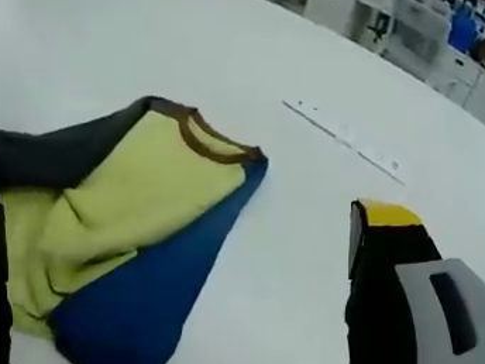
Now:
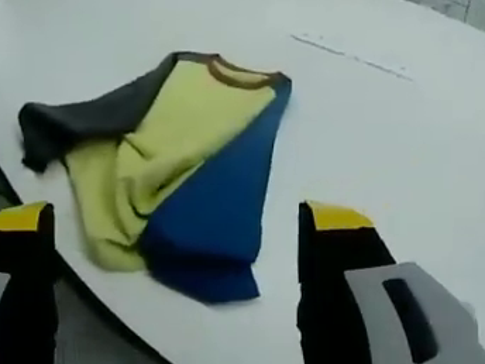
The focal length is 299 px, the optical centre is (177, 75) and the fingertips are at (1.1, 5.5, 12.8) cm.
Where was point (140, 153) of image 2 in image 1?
[77, 215]
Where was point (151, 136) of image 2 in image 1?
[94, 196]
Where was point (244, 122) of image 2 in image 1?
[202, 203]
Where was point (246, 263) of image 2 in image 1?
out of view
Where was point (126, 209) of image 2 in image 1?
[41, 281]
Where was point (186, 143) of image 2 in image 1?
[131, 214]
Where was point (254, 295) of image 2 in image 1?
out of view
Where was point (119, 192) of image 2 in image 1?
[37, 262]
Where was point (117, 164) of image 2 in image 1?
[48, 222]
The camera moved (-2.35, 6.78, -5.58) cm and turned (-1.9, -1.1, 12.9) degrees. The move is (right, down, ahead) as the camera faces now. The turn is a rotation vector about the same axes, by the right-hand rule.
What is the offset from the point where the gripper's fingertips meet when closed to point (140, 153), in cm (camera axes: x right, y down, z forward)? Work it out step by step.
In image 1: (77, 215)
Lens distortion: too large to triangulate
Depth by eye ~ 34.8 cm
Right of the camera ~ -4.5 cm
Down from the camera ~ 9.3 cm
Offset = (right, down, depth) - fingertips = (-4.5, 9.3, 34.8) - (1.1, 5.5, 12.8) = (-5.6, 3.8, 22.0) cm
Between the fingers? no
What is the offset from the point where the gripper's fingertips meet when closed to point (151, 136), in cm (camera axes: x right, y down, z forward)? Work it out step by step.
In image 1: (94, 196)
Lens distortion: too large to triangulate
Depth by eye ~ 36.8 cm
Right of the camera = (x - centre x) * depth / focal length = (151 - 177) * 36.8 / 299 = -3.2 cm
Down from the camera = (y - centre y) * depth / focal length = (136 - 75) * 36.8 / 299 = 7.5 cm
Offset = (right, down, depth) - fingertips = (-3.2, 7.5, 36.8) - (1.1, 5.5, 12.8) = (-4.3, 2.0, 24.0) cm
Between the fingers? no
